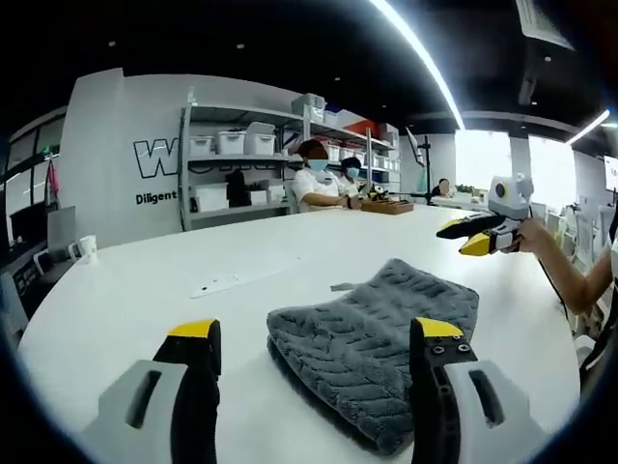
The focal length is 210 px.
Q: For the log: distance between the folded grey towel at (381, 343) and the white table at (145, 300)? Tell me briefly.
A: I'd say 37 cm.
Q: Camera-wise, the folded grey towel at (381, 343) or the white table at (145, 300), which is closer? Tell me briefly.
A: The folded grey towel sits closer.
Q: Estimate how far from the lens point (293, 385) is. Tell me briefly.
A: Around 15 cm.
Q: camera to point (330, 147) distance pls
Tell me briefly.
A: Depth: 303 cm.
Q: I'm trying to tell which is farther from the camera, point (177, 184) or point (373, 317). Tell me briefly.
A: Looks like point (177, 184).
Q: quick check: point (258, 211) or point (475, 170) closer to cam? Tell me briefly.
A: Point (258, 211), it seems.
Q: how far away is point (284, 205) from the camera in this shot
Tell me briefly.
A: I'd estimate 249 cm.
